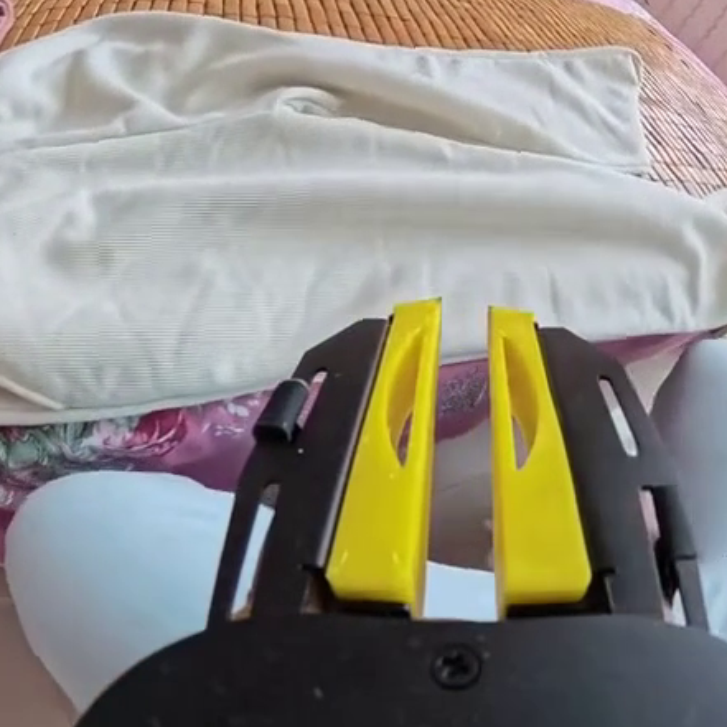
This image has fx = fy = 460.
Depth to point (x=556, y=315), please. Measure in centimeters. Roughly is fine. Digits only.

40

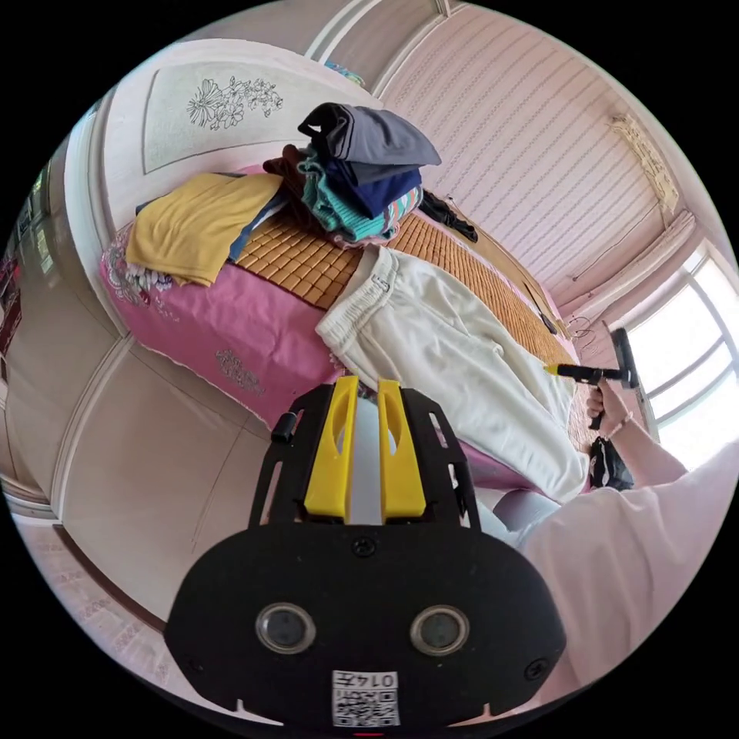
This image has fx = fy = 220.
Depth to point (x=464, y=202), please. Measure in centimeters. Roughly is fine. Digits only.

147

